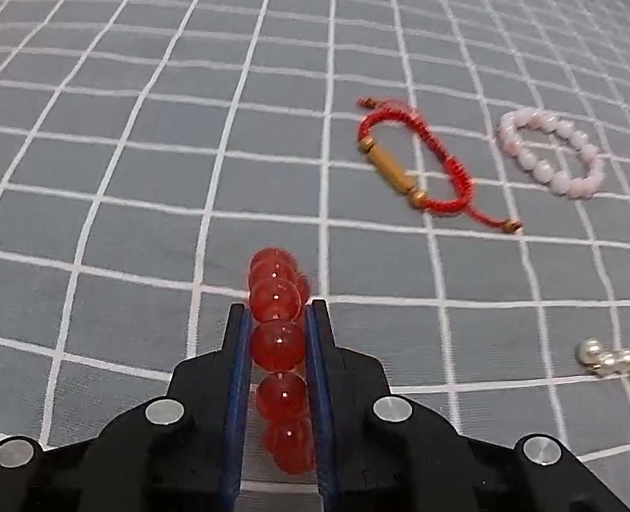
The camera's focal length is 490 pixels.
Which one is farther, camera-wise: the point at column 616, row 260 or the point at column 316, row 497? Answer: point at column 616, row 260
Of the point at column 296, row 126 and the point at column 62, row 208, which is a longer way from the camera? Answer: point at column 296, row 126
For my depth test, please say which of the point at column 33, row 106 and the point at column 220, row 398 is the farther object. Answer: point at column 33, row 106
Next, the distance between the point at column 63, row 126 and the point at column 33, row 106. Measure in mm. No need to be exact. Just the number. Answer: 28
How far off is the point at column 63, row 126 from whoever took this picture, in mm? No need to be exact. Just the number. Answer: 221
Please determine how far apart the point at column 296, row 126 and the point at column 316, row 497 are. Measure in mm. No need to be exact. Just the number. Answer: 178
